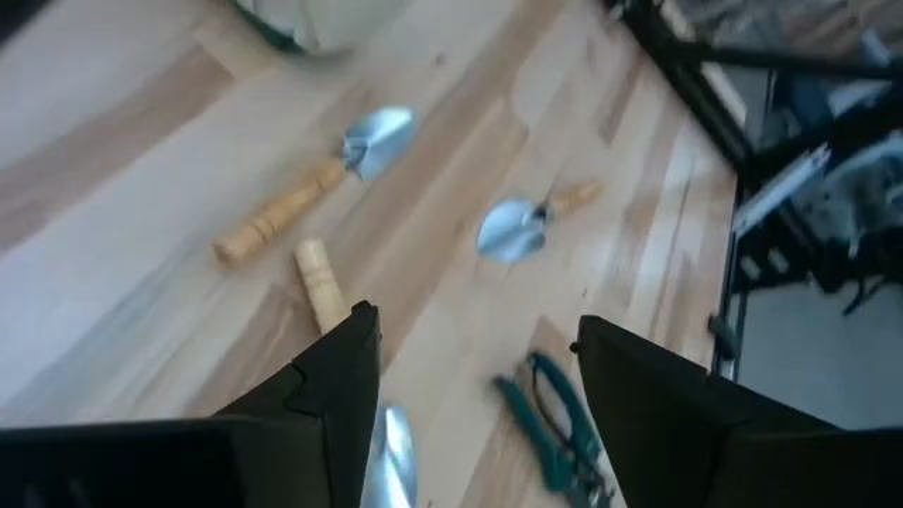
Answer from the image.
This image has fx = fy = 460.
Input: Reading the scene right to left like a line of text, which comes first, the trowel seen at x=377, y=138 or the light wooden handle seen at x=569, y=199?
Output: the light wooden handle
Input: Which of the light wooden handle seen at x=569, y=199 or the trowel seen at x=377, y=138 does not have the other one to its right, from the camera's view?
Output: the light wooden handle
